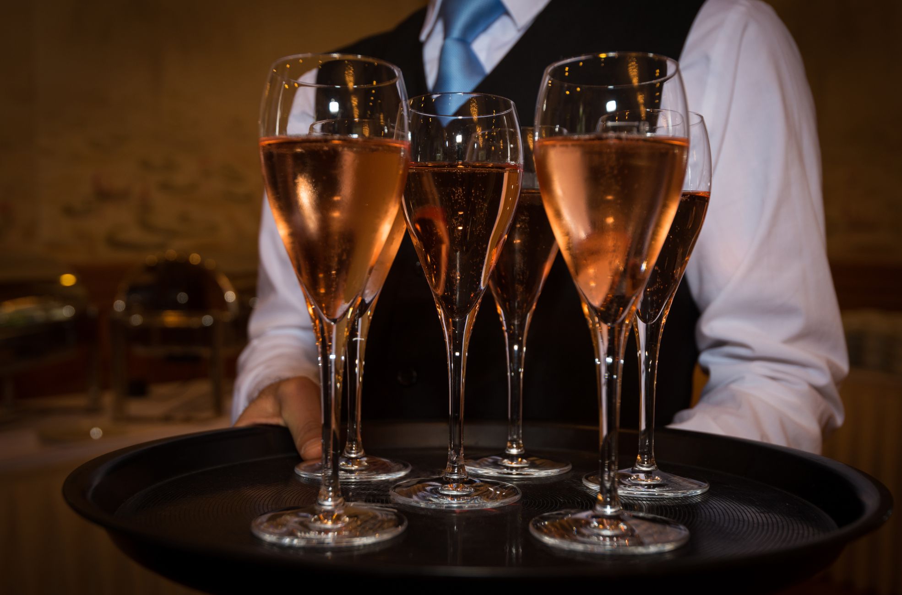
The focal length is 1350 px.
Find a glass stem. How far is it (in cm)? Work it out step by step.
Position in the image: (330, 412)
Edge pixels: (330, 524), (332, 322)
Size in pixels = √((332 − 330)² + (524 − 322)²) = 202 px
Physical size ≈ 9.7 cm
Depth = focal length × physical size ÷ size in pixels = 1350 × 9.7 ÷ 202 = 64.8 cm
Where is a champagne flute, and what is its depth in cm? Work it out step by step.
Position in the image: (609, 243)
Edge pixels: (609, 550), (616, 52)
Size in pixels = √((616 − 609)² + (550 − 52)²) = 498 px
Physical size ≈ 23.1 cm
Depth = focal length × physical size ÷ size in pixels = 1350 × 23.1 ÷ 498 = 62.6 cm
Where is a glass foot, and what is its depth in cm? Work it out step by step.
Position in the image: (609, 533)
Edge pixels: (529, 527), (688, 536)
Size in pixels = √((688 − 529)² + (536 − 527)²) = 159 px
Physical size ≈ 7.3 cm
Depth = focal length × physical size ÷ size in pixels = 1350 × 7.3 ÷ 159 = 62.0 cm
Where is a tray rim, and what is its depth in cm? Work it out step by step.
Position in the image: (119, 534)
Edge pixels: (68, 502), (883, 521)
Size in pixels = √((883 − 68)² + (521 − 502)²) = 815 px
Physical size ≈ 35.0 cm
Depth = focal length × physical size ÷ size in pixels = 1350 × 35.0 ÷ 815 = 58.0 cm
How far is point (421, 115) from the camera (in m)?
0.711
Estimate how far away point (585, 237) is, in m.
0.627
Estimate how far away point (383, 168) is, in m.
0.627
